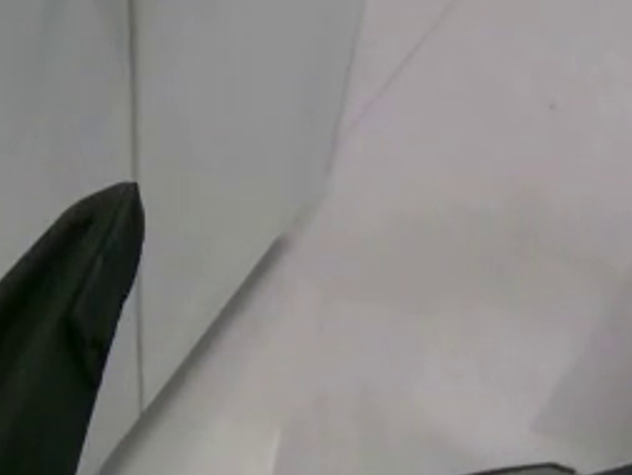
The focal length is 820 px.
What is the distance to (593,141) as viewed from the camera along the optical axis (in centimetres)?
131.4

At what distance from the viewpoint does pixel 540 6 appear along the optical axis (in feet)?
5.133

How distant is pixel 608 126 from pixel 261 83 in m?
0.846

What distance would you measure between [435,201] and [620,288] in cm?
28.7

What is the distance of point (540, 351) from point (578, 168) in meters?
0.376

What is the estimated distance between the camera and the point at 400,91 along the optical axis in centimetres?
132.0

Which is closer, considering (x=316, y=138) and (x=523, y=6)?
(x=316, y=138)

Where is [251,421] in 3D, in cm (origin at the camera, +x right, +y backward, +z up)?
(-6.7, -88.4, -19.6)

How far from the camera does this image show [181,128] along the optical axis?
600 mm

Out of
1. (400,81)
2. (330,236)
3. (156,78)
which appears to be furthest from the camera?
(400,81)

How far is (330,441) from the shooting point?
882 millimetres

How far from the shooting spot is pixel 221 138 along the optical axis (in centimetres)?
66.7

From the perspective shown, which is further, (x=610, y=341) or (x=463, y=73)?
(x=463, y=73)

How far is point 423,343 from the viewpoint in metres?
0.988

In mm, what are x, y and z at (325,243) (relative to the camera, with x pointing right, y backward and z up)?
(16, -1069, -8)

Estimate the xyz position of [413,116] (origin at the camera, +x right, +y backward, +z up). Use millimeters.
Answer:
(155, -1280, 190)

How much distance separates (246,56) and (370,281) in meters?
0.455

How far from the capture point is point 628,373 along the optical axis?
102.0cm

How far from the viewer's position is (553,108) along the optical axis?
135.2cm

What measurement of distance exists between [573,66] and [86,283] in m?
1.458

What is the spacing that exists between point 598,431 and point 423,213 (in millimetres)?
374

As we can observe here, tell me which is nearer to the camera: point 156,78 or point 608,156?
point 156,78

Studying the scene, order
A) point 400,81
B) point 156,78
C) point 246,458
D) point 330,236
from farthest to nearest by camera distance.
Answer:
point 400,81, point 330,236, point 246,458, point 156,78
